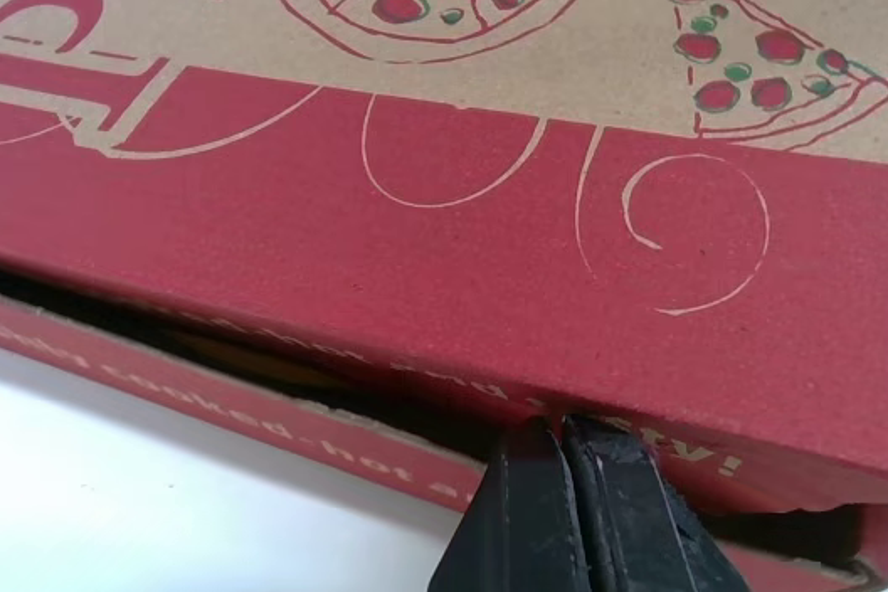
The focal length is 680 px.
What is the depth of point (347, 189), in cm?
10.6
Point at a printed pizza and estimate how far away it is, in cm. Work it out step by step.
Position in the image: (391, 15)
Endpoints: (296, 15), (559, 15)
Span in the image = 559 - 296 = 263 px
Actual span: about 5.2 cm
Depth = focal length * actual span / span in the image = 680 * 5.2 / 263 = 13.4 cm
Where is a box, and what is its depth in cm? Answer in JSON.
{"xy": [712, 212], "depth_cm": 9.6}
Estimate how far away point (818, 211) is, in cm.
9.4
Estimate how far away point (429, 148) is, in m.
0.11
